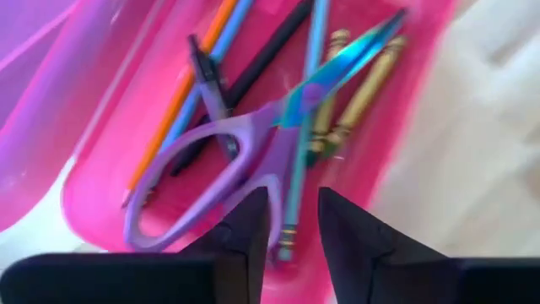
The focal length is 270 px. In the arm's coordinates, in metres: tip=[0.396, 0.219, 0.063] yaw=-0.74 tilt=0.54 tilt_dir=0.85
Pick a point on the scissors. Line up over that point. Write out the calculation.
Scissors: at (248, 127)
Spot straight below the gripper: (291, 203)
Offset right in the picture ≈ -0.023 m
Offset up in the picture ≈ 0.041 m
Picture right, in the arm's axes = (cos(yaw), sin(yaw)) = (cos(-0.74), sin(-0.74)) = (0.738, -0.674)
Picture up, in the arm's axes = (-sin(yaw), cos(yaw)) = (0.674, 0.738)
Move = offset right * picture right + offset up * picture up = -0.023 * (0.738, -0.674) + 0.041 * (0.674, 0.738) = (0.011, 0.046) m
New position = tip + move = (0.396, 0.219) + (0.011, 0.046) = (0.407, 0.265) m
Distance to move = sqrt(0.011^2 + 0.046^2) = 0.047 m
Lined up before moving (within 0.02 m)? 0.047 >= 0.02, so no
